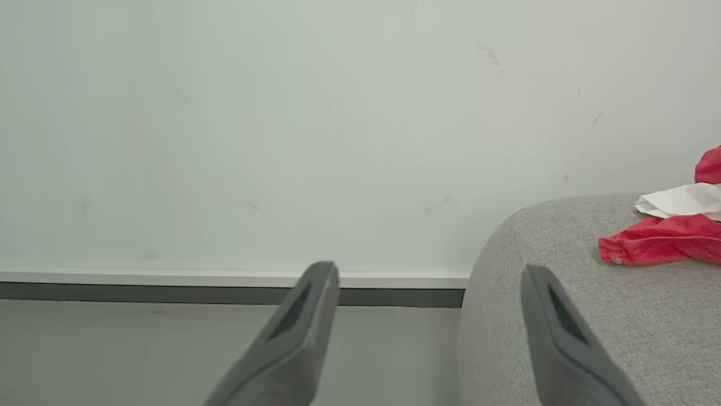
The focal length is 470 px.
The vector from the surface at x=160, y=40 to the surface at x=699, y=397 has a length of 72.0 cm.
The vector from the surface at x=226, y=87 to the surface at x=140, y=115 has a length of 14.1 cm.
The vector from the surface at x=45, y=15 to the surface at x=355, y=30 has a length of 41.3 cm.
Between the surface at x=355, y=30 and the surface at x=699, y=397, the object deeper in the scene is the surface at x=355, y=30.
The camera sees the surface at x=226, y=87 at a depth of 69.7 cm.
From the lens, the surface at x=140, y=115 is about 73.5 cm away.
